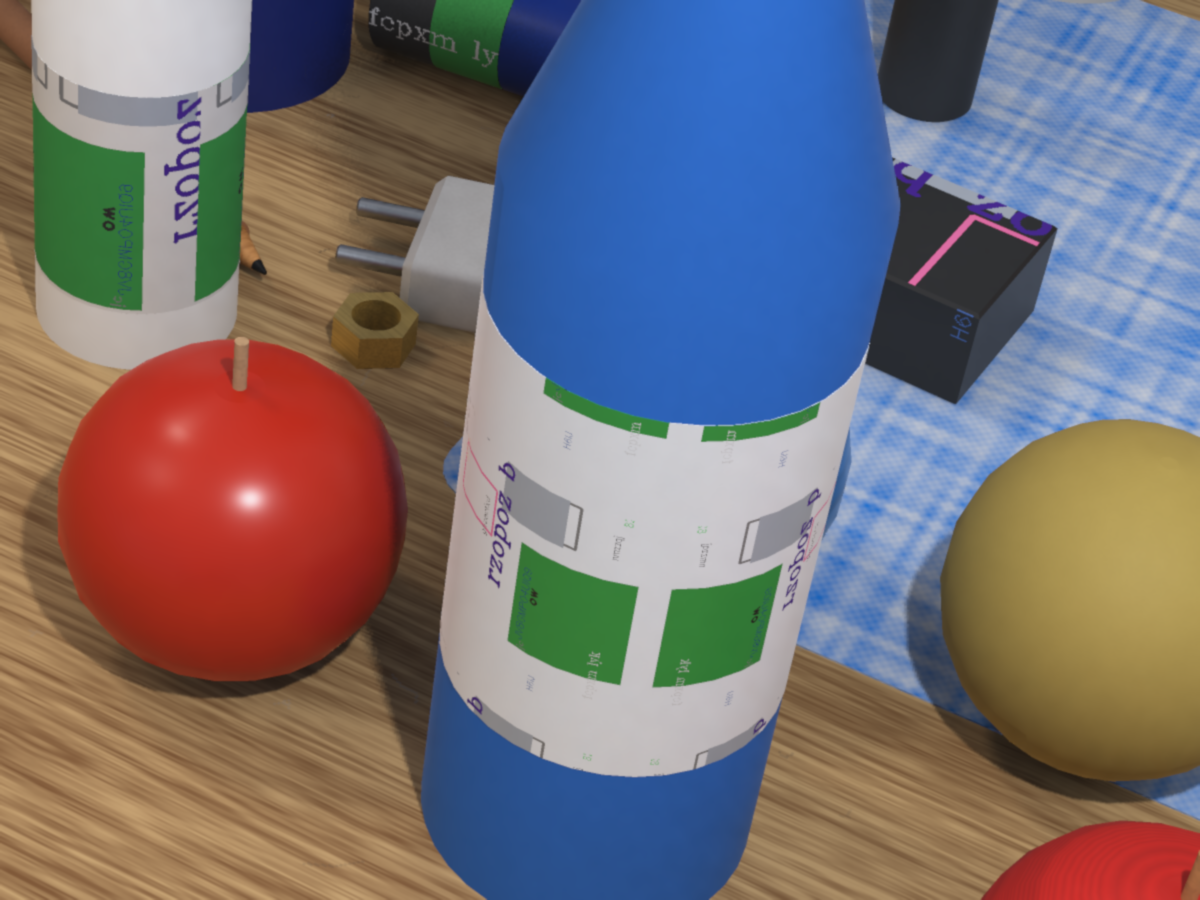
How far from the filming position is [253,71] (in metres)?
0.625

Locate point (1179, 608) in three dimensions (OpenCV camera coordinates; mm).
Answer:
(100, 27, 454)

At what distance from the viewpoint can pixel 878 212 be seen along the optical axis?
0.377 metres

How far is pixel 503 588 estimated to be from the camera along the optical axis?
41.5 cm

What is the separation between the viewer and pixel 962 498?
55.6 centimetres

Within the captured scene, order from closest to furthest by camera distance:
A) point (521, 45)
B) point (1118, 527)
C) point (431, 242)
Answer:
point (1118, 527)
point (431, 242)
point (521, 45)

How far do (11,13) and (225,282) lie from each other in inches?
4.89

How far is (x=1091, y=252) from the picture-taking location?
0.632 metres

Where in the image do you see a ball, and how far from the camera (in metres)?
(1085, 600), 0.456 metres

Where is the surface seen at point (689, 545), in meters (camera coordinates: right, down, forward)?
(0.013, 0.014, 0.397)

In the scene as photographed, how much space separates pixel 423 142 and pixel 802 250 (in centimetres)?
27.8

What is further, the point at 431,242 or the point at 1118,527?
the point at 431,242

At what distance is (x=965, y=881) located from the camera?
1.557 ft

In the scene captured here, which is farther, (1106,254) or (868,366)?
(1106,254)

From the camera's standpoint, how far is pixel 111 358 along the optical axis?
1.812ft

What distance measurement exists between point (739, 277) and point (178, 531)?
13.1 centimetres

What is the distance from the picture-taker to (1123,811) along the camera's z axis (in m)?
0.493

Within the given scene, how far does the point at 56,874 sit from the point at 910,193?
25.5cm
